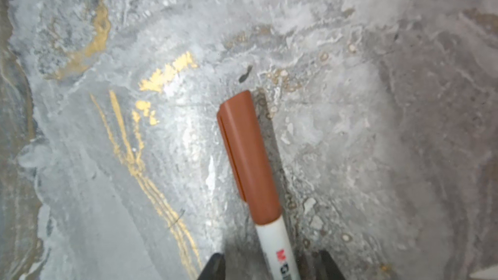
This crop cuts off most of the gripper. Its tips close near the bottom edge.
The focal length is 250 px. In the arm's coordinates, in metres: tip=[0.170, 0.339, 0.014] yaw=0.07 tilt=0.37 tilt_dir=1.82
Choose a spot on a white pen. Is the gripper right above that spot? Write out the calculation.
White pen: pixel (283, 276)
Spot straight below the gripper: (273, 267)
Error right in the image ≈ 0.004 m
Error up in the image ≈ 0.003 m
Image right, in the arm's axes = (cos(yaw), sin(yaw)) = (cos(0.07), sin(0.07)) = (0.998, 0.070)
Image up, in the arm's axes = (-sin(yaw), cos(yaw)) = (-0.070, 0.998)
Move = error right · image right + error up · image up = 0.004 · (0.998, 0.070) + 0.003 · (-0.070, 0.998) = (0.004, 0.003) m
Goal = tip + move = (0.170, 0.339) + (0.004, 0.003) = (0.174, 0.342) m
Distance to move = √(0.004² + 0.003²) = 0.005 m
Lined up (within 0.02 m)? 0.005 < 0.02, so yes
